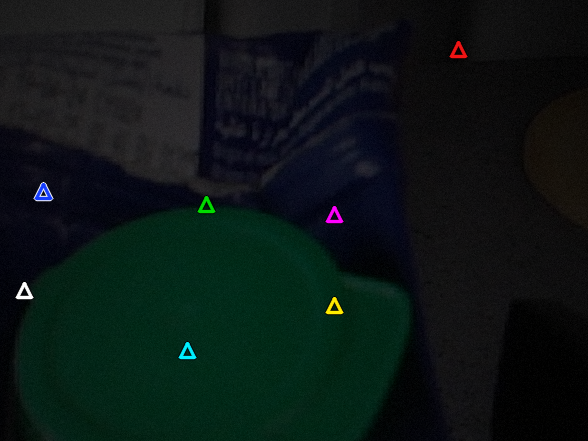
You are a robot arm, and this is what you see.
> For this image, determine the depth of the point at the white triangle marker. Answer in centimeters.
9.6
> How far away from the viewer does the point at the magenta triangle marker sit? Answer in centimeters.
9.8
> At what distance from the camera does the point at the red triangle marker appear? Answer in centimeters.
54.1
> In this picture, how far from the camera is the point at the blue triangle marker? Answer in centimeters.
10.0
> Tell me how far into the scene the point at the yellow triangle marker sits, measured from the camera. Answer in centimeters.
8.8
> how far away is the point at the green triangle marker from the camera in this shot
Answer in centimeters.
10.2
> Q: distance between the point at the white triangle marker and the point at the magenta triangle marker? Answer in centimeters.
3.3
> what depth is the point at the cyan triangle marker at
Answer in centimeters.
8.6
